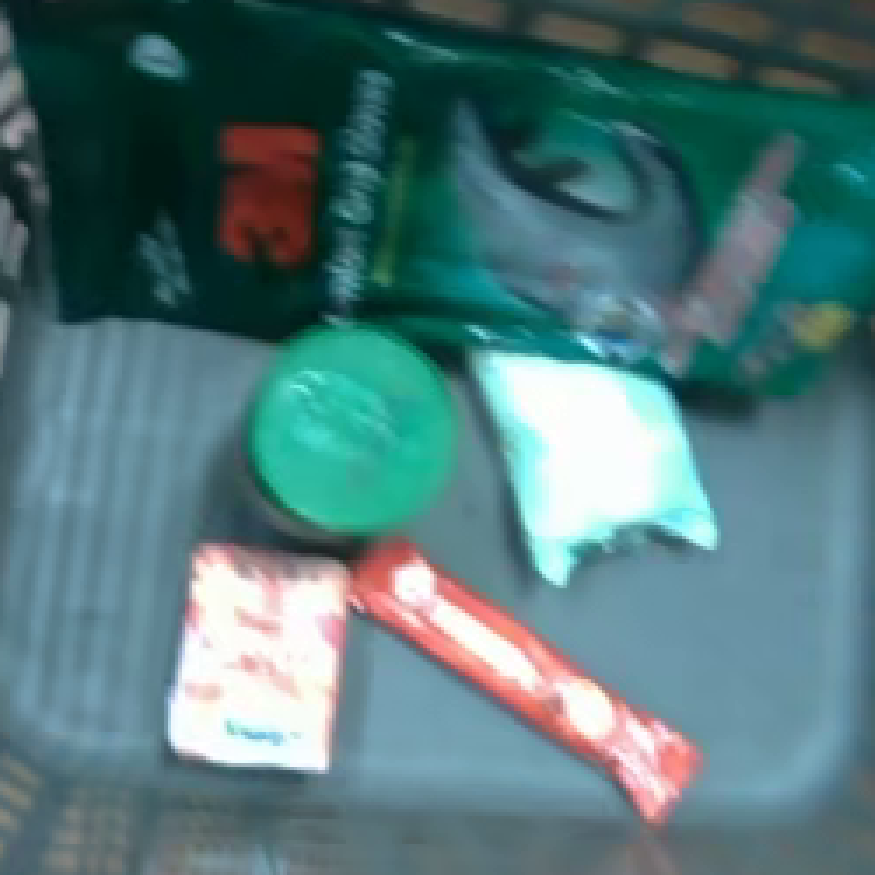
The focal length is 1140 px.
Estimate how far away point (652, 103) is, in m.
0.337
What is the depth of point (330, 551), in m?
0.424
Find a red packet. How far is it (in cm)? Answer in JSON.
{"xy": [407, 593], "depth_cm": 43.0}
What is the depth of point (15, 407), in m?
0.404
